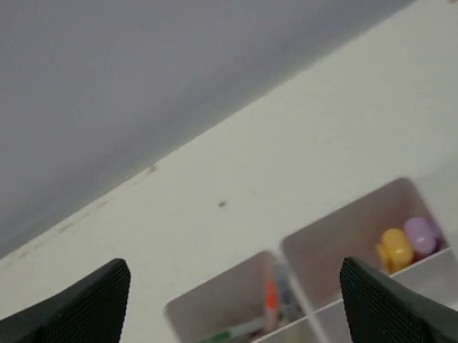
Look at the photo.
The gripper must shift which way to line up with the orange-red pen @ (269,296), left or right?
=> From what I can see, right.
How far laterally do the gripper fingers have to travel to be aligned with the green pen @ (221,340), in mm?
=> About 11 millimetres left.
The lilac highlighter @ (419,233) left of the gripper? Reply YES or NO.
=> NO
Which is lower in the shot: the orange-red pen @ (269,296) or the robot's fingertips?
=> The orange-red pen @ (269,296) is lower in the shot.
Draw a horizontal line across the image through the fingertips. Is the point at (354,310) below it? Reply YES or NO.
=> YES.
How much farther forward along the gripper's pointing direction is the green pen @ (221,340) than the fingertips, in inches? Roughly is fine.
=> Roughly 2 inches ahead of the tips.
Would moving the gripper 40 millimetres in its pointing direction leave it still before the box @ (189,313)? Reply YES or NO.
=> YES
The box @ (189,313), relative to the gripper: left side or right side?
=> The box @ (189,313)? left.
